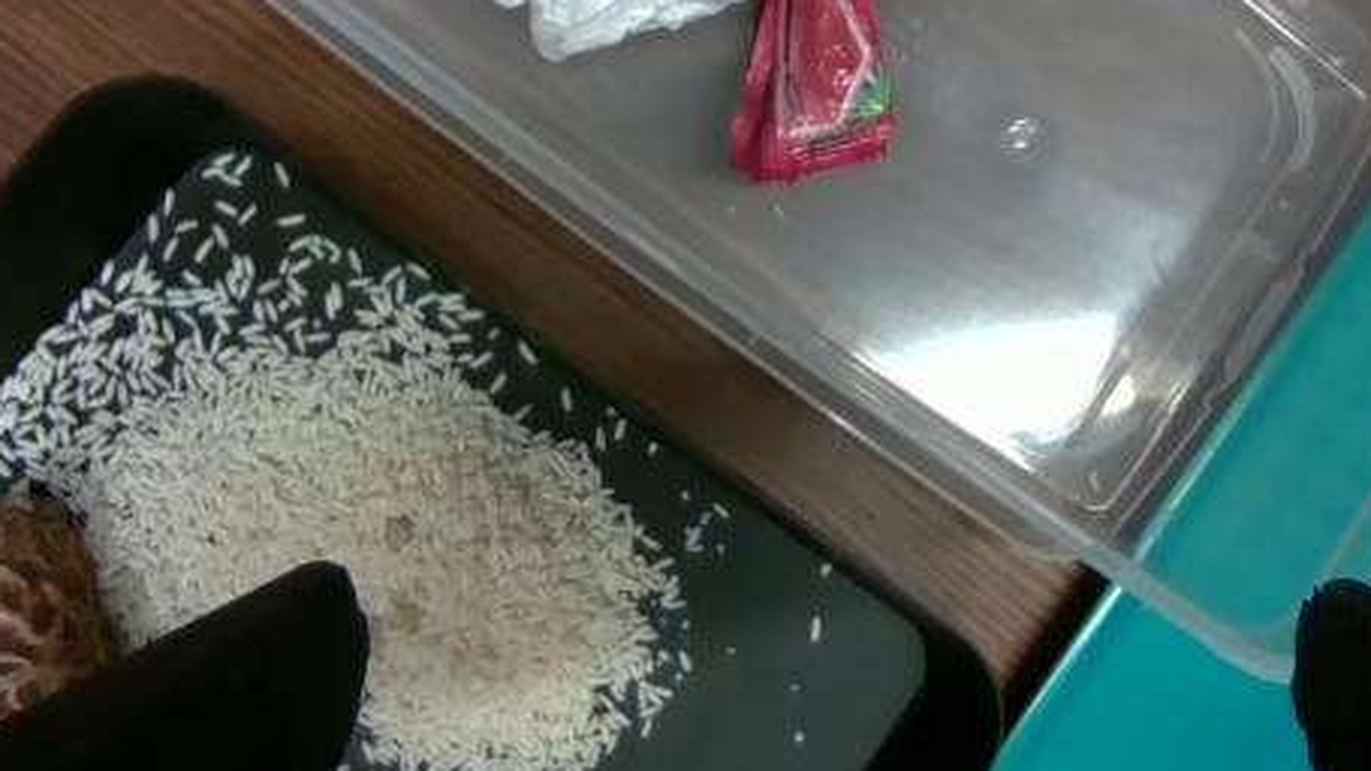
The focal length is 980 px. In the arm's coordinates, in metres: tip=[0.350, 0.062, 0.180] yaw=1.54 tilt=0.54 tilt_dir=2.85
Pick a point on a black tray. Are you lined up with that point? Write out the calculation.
Black tray: at (125, 149)
Spot straight below the gripper: (731, 437)
Offset right in the image ~ -0.150 m
Offset up in the image ~ 0.072 m
Image right, in the arm's axes = (cos(yaw), sin(yaw)) = (cos(1.54), sin(1.54)) = (0.031, 1.000)
Image up, in the arm's axes = (-sin(yaw), cos(yaw)) = (-1.000, 0.031)
Move = offset right * image right + offset up * image up = -0.150 * (0.031, 1.000) + 0.072 * (-1.000, 0.031) = (-0.077, -0.148) m
New position = tip + move = (0.350, 0.062) + (-0.077, -0.148) = (0.273, -0.086) m
Length of the move = sqrt((-0.077)**2 + (-0.148)**2) = 0.167 m
Lined up (within 0.02 m)? 0.167 >= 0.02, so no
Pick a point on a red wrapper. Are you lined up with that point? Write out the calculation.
Red wrapper: at (815, 109)
Spot straight below the gripper: (731, 437)
Offset right in the image ~ 0.018 m
Offset up in the image ~ 0.088 m
Image right, in the arm's axes = (cos(yaw), sin(yaw)) = (cos(1.54), sin(1.54)) = (0.031, 1.000)
Image up, in the arm's axes = (-sin(yaw), cos(yaw)) = (-1.000, 0.031)
Move = offset right * image right + offset up * image up = 0.018 * (0.031, 1.000) + 0.088 * (-1.000, 0.031) = (-0.087, 0.021) m
New position = tip + move = (0.350, 0.062) + (-0.087, 0.021) = (0.263, 0.083) m
Length of the move = sqrt((-0.087)**2 + 0.021**2) = 0.089 m
Lined up (within 0.02 m)? 0.089 >= 0.02, so no
